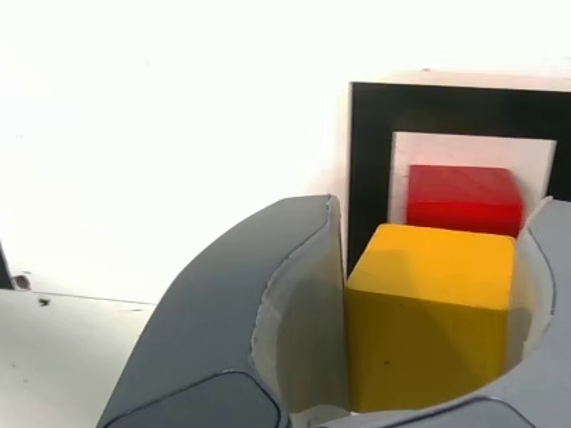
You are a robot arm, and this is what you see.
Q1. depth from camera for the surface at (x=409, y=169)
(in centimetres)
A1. 21.0 cm.

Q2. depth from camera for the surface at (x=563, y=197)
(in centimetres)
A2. 20.6 cm.

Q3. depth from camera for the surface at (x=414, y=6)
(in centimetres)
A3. 19.3 cm.

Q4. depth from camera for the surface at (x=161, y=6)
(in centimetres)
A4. 21.3 cm.

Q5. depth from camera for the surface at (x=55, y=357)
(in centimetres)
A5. 29.7 cm.

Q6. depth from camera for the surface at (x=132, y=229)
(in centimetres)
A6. 25.4 cm.

